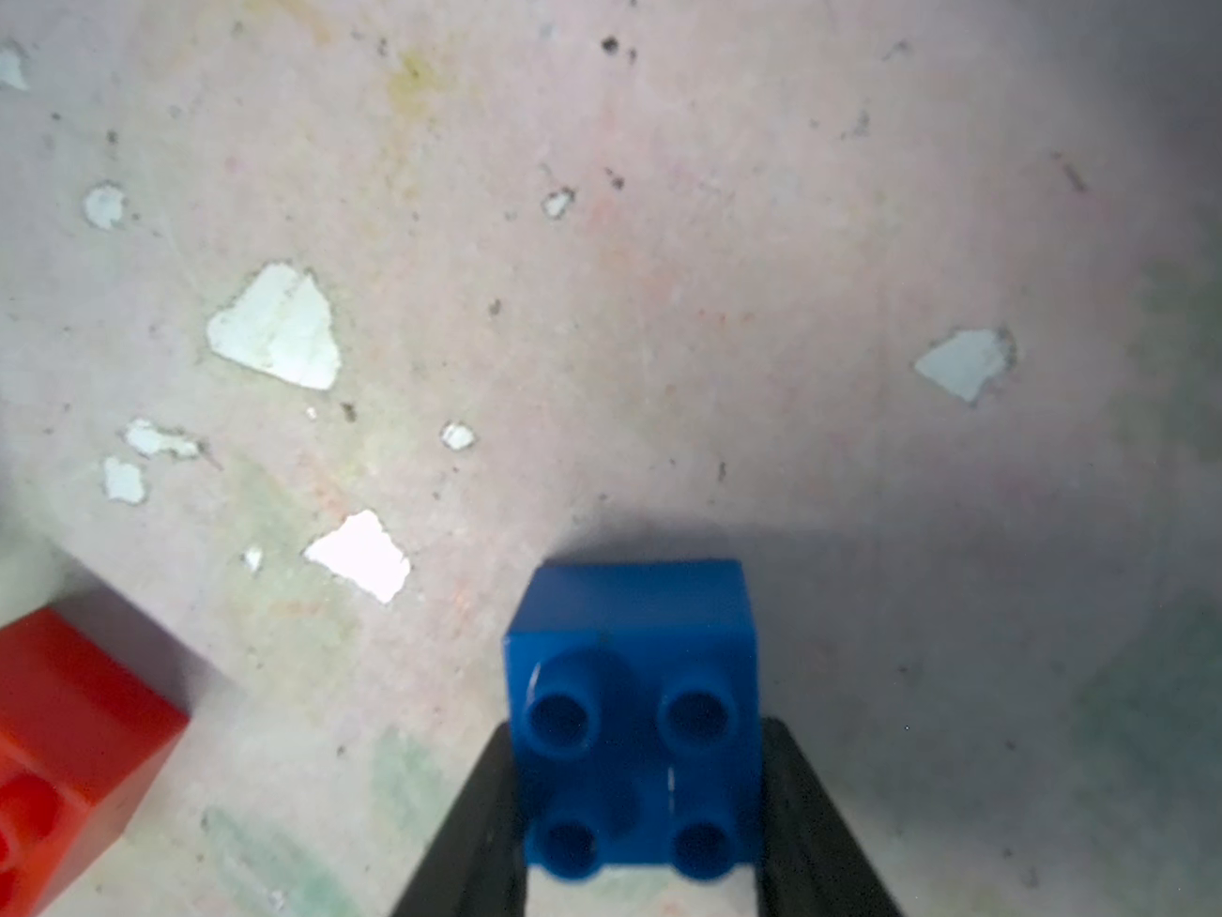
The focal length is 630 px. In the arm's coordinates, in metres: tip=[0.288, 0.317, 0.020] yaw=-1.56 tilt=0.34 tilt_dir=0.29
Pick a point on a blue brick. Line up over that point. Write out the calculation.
Blue brick: pixel (631, 648)
Spot straight below the gripper: (625, 741)
Offset right in the image ≈ 0.001 m
Offset up in the image ≈ 0.021 m
Image right, in the arm's axes = (cos(yaw), sin(yaw)) = (cos(-1.56), sin(-1.56)) = (0.011, -1.000)
Image up, in the arm's axes = (-sin(yaw), cos(yaw)) = (1.000, 0.011)
Move = offset right × image right + offset up × image up = 0.001 × (0.011, -1.000) + 0.021 × (1.000, 0.011) = (0.021, -0.001) m
Target = tip + move = (0.288, 0.317) + (0.021, -0.001) = (0.309, 0.316) m
Length of the move = √(0.021² + (-0.001)²) = 0.021 m
Lined up to begin with (within 0.02 m)? 0.021 ≥ 0.02, so no
